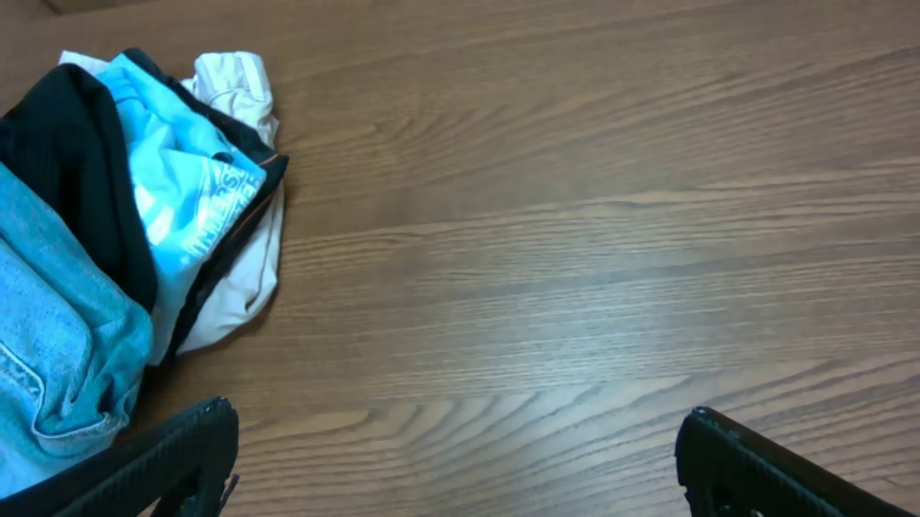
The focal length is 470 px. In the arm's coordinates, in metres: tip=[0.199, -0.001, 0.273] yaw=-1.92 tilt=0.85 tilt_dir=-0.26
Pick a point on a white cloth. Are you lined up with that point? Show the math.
White cloth: pixel (227, 85)
Going straight down, the gripper lands at: (494, 446)
Error right in the picture ≈ -0.242 m
Error up in the picture ≈ 0.310 m
Picture right, in the arm's axes = (cos(yaw), sin(yaw)) = (cos(-1.92), sin(-1.92)) = (-0.342, -0.940)
Picture up, in the arm's axes = (-sin(yaw), cos(yaw)) = (0.940, -0.342)
Move = error right · picture right + error up · picture up = -0.242 · (-0.342, -0.940) + 0.310 · (0.940, -0.342) = (0.374, 0.121) m
Target = tip + move = (0.199, -0.001) + (0.374, 0.121) = (0.573, 0.120) m
Distance to move = √(0.374² + 0.121²) = 0.393 m
Lined up (within 0.02 m)? 0.393 ≥ 0.02, so no
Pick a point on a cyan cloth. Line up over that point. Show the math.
Cyan cloth: pixel (196, 178)
Going straight down, the gripper lands at: (494, 446)
Error right in the picture ≈ -0.212 m
Error up in the picture ≈ 0.178 m
Picture right, in the arm's axes = (cos(yaw), sin(yaw)) = (cos(-1.92), sin(-1.92)) = (-0.342, -0.940)
Picture up, in the arm's axes = (-sin(yaw), cos(yaw)) = (0.940, -0.342)
Move = error right · picture right + error up · picture up = -0.212 · (-0.342, -0.940) + 0.178 · (0.940, -0.342) = (0.240, 0.138) m
Target = tip + move = (0.199, -0.001) + (0.240, 0.138) = (0.439, 0.137) m
Distance to move = √(0.240² + 0.138²) = 0.277 m
Lined up already (within 0.02 m)? 0.277 ≥ 0.02, so no
